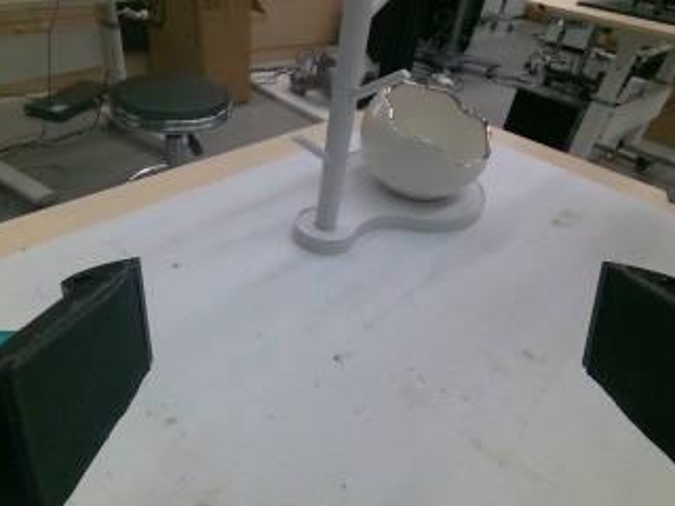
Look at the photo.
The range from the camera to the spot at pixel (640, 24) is 1.68 m.
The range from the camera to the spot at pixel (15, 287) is 0.33 m.
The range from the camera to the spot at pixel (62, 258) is 0.36 m.
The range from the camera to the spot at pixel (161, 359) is 0.30 m.
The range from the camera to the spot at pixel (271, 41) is 2.93 m.
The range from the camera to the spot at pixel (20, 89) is 2.12 m.
